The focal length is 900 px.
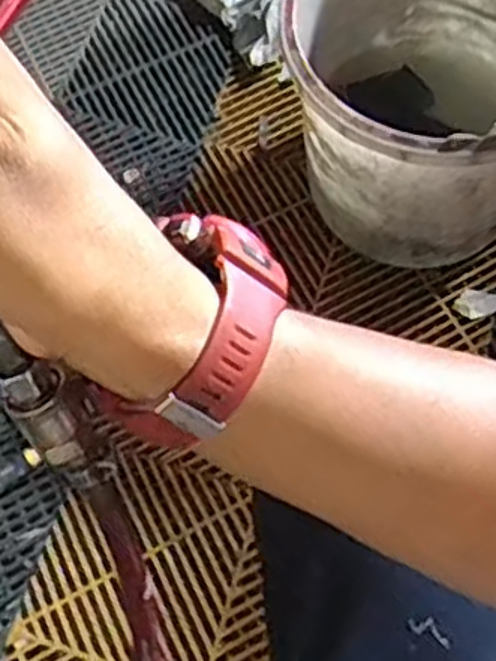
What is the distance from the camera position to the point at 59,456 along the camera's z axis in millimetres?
328

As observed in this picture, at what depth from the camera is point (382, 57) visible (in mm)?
1023

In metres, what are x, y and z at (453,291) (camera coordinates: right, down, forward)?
(0.233, -0.046, 1.023)

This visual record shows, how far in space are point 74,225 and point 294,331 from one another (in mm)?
88

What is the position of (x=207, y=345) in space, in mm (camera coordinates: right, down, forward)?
(-12, 4, 275)

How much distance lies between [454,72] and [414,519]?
84.9cm

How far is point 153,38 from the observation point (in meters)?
1.16

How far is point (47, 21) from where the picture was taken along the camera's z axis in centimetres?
117.4

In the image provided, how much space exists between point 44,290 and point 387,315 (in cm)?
82.1

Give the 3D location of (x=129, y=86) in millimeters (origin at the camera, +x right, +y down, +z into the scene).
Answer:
(-155, -319, 1145)

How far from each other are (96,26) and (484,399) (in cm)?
97.9

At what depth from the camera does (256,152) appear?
110.8 centimetres

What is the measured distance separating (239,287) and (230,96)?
90.1 centimetres

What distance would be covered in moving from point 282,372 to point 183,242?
56 mm

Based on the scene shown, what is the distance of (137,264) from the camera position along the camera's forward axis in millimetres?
258

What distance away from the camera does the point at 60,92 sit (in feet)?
3.72

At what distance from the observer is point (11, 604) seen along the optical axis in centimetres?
92.6

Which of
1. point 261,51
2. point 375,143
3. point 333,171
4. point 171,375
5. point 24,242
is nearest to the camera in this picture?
point 24,242

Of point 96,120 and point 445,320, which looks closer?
point 445,320

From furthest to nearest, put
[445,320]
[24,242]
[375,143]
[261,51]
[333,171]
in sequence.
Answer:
[261,51], [445,320], [333,171], [375,143], [24,242]

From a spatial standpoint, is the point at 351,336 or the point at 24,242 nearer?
the point at 24,242

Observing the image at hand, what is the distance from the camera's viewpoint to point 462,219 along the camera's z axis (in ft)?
2.95

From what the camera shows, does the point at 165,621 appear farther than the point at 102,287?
Yes
